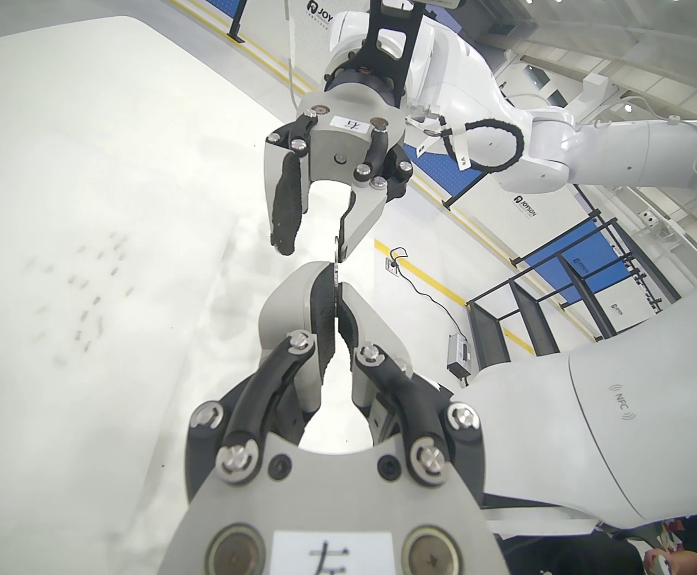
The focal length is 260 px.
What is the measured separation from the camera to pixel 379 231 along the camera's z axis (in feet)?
6.722

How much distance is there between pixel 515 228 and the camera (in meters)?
3.459

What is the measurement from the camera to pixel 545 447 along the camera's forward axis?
296mm

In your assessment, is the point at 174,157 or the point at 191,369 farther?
the point at 174,157

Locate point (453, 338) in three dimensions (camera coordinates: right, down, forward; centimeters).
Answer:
(77.2, 34.5, 174.1)

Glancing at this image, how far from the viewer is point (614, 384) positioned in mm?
270

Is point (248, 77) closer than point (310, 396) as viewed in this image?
No

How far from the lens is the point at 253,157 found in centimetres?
41.1

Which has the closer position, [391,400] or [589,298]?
[391,400]

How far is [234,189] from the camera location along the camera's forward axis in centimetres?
34.8

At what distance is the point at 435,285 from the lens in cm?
209.9

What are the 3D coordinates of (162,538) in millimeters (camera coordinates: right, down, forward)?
(-114, 162, 153)

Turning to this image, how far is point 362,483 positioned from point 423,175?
3.536m

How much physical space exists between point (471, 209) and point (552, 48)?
3.541 metres

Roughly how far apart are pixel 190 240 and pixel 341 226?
0.204 meters

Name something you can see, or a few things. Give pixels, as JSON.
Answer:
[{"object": "key", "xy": [337, 262]}]

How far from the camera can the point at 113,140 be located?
0.880 feet

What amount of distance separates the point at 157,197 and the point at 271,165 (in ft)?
0.662
